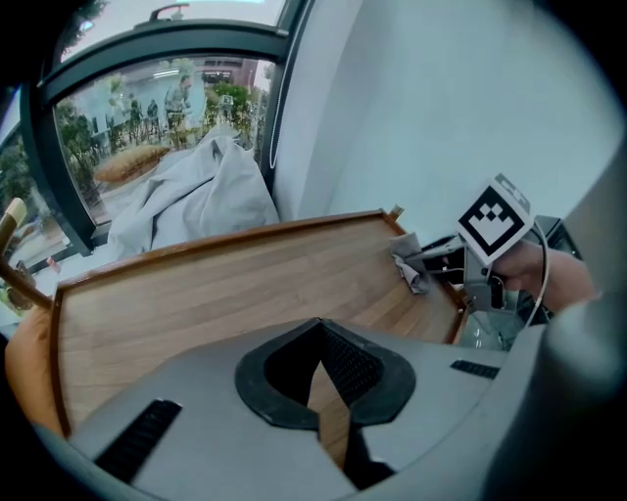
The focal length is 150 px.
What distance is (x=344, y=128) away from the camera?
29.5cm

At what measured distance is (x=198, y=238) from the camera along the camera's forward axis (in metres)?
0.31

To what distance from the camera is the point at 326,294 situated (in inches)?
6.98

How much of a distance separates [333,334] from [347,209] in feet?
1.34

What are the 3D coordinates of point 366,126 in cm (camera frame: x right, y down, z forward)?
(12.8, -30.8, 30.1)

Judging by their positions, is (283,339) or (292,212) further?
(292,212)

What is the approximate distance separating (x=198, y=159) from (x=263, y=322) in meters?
0.49

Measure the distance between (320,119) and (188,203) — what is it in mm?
369

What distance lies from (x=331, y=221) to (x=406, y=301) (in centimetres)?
17.8

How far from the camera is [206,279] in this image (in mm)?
143

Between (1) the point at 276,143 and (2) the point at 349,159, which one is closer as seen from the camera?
(2) the point at 349,159

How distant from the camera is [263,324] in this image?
0.14 m

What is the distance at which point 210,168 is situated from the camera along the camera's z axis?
1.130 ft

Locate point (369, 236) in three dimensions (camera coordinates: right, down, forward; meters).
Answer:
(0.102, -0.023, 0.273)

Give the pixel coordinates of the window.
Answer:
[147,108]

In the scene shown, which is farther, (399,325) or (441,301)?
(441,301)

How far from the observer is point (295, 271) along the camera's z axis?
0.18 m

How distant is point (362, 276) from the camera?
209 millimetres
